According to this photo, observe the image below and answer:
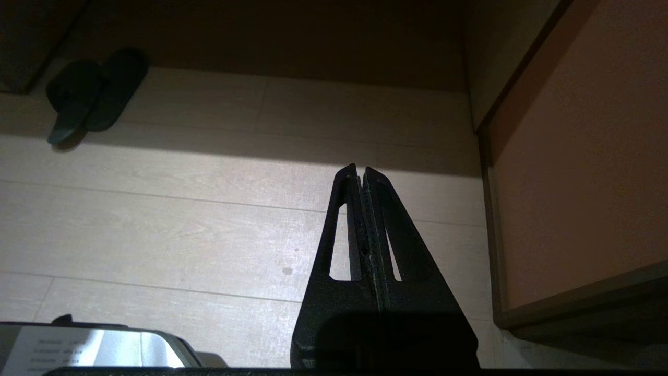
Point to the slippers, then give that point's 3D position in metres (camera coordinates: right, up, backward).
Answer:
(94,92), at (-0.620, 0.244, -0.855)

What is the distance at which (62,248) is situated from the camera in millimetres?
706

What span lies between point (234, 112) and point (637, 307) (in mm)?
858

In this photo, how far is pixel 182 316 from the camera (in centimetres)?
65.2

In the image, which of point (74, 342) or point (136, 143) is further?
point (136, 143)

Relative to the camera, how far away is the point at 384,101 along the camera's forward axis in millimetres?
907

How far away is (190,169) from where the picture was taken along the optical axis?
31.48 inches

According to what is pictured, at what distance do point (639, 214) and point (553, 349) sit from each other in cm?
39.3

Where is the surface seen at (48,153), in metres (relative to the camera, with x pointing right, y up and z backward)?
(-0.696, 0.081, -0.807)

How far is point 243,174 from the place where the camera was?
0.799m

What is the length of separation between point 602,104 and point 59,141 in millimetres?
1068

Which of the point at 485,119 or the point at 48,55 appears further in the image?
the point at 48,55

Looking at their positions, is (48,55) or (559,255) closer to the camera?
(559,255)

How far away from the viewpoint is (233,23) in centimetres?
102.7

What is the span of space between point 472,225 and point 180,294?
63.6 centimetres

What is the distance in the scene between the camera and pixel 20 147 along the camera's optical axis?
81.3 centimetres

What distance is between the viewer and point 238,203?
0.763m

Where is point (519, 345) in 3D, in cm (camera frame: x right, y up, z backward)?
(35.3, -30.6, -64.4)
